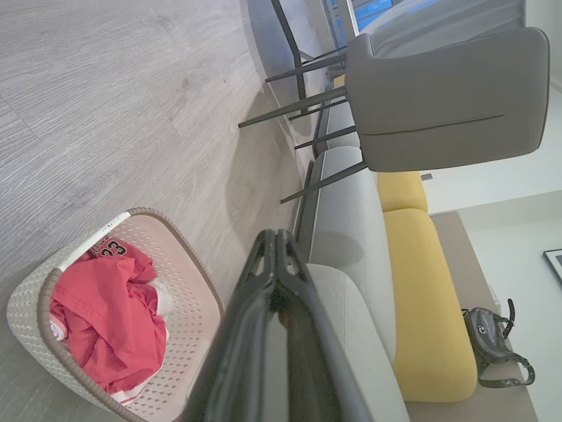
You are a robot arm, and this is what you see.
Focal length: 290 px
The grey upholstered chair near 448,99 and the dark handbag near 489,345 differ in depth, and the closer of them is the grey upholstered chair.
The spot at 514,349 lies at roughly 165 centimetres from the camera.
From the viewpoint of this photo, the spot at 483,187 is 234 centimetres away.
Taking the spot at 234,182 as the reference, the spot at 409,377 is farther away by 37 centimetres.
